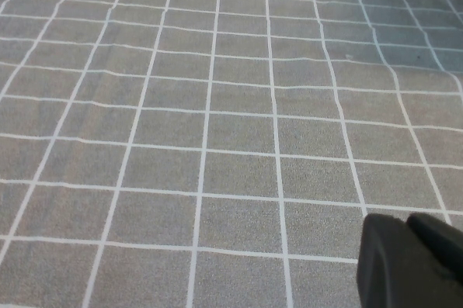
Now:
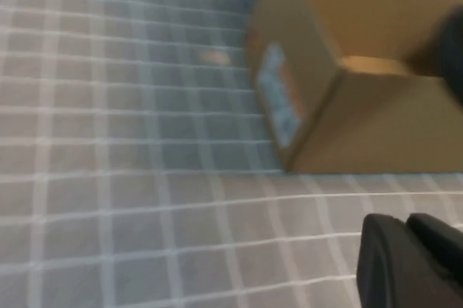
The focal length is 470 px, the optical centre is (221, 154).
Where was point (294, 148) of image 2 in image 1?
out of view
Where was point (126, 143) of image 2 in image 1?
[342, 43]
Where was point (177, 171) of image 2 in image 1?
[398, 66]
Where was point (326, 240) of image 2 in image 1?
out of view
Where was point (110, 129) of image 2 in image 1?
[325, 31]
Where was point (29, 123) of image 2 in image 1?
[250, 23]
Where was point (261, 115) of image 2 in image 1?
out of view
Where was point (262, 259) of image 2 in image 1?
out of view
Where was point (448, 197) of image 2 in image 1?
out of view
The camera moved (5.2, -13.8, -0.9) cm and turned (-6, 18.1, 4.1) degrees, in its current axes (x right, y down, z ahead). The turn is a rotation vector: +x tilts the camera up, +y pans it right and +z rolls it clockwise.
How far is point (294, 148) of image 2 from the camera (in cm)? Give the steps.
Match in image 1: out of view, so can't triangulate
Estimated depth ~ 43.7 cm
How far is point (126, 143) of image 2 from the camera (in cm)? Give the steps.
Match in image 1: (342, 43)
Lens distortion: small
With the camera's turn undone = (342, 43) rotated by (6, -18.1, -4.1) degrees = (182, -10)
Disparity in y = -10 - 143 = -153 px
Pixels from centre = -10 - 154 = -164 px
Depth = (focal length * move down - pixels from centre * move ahead) / disparity = (470 * (-13.8) - (-164) * (-0.9)) / (-153) = (-6486 - 147.6) / (-153) = -6633.6 / (-153) = 43.4 cm
